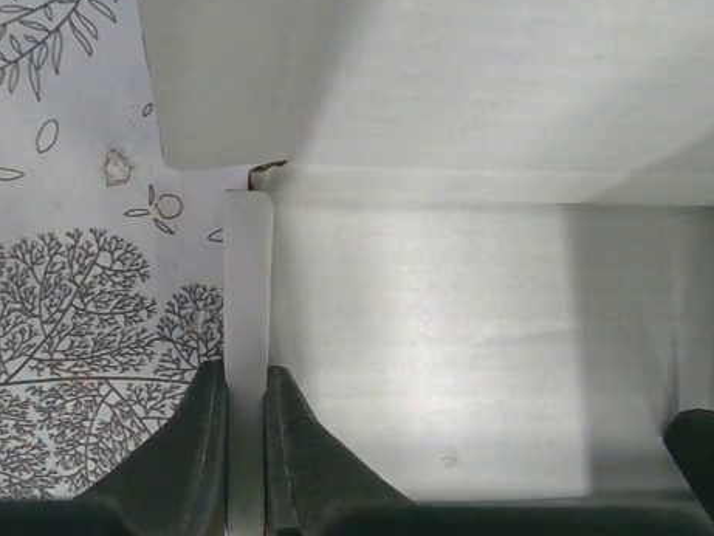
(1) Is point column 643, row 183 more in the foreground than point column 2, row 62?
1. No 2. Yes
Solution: 1
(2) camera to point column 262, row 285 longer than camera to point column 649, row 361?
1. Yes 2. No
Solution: 2
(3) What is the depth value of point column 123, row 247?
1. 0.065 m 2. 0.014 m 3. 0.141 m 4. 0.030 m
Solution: 3
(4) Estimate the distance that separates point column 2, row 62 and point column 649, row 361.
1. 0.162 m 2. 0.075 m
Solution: 1
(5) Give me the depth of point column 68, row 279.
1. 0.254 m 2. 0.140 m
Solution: 2
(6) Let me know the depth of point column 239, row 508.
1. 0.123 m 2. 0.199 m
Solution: 1
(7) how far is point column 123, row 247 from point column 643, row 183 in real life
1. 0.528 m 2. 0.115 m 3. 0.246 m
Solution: 2
